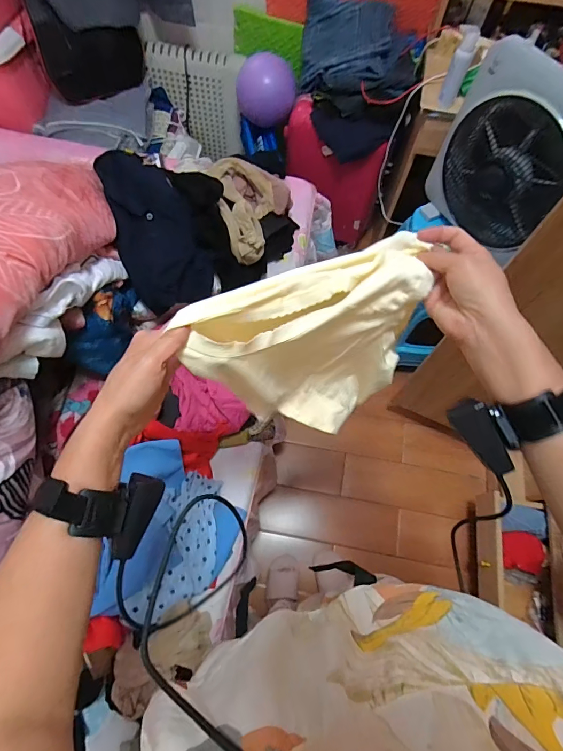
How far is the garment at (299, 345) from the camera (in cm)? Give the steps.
Opposite edges: (181, 363), (433, 276)
Physical span: about 30.5 cm
Span in pixels = sqrt((433 - 181)^2 + (363 - 276)^2) = 267 px
Focal length: about 400 px
Distance from the camera = focal length * physical span / span in pixels = 400 * 30.5 / 267 = 45.7 cm
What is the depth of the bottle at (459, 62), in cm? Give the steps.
Opposite edges: (476, 26), (443, 109)
Physical span: about 21.9 cm
Span in pixels = sqrt((476 - 443)^2 + (109 - 26)^2) = 89 px
Distance from the camera = focal length * physical span / span in pixels = 400 * 21.9 / 89 = 98.4 cm
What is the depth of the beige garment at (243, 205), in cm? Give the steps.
Opposite edges: (224, 158), (258, 261)
Physical span: about 27.6 cm
Span in pixels = sqrt((258 - 224)^2 + (261 - 158)^2) = 108 px
Distance from the camera = focal length * physical span / span in pixels = 400 * 27.6 / 108 = 102.2 cm
